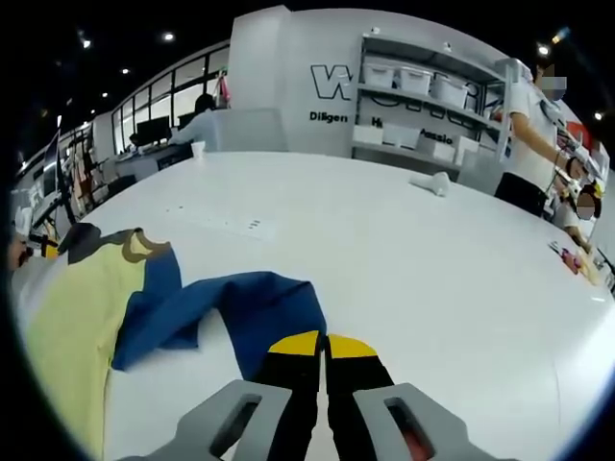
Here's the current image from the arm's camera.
Q1. Looking from the camera, how much further away is the spot at pixel (x=347, y=125) than the spot at pixel (x=253, y=286)?
A1. Close to 189.1 centimeters.

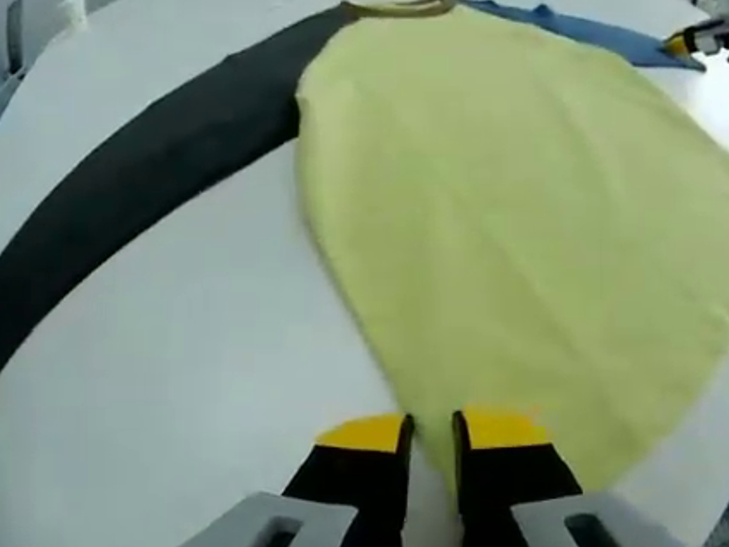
Q2. Looking from the camera, how much further away is the spot at pixel (x=177, y=444) than the spot at pixel (x=482, y=430)?
A2. Close to 2.9 centimeters.

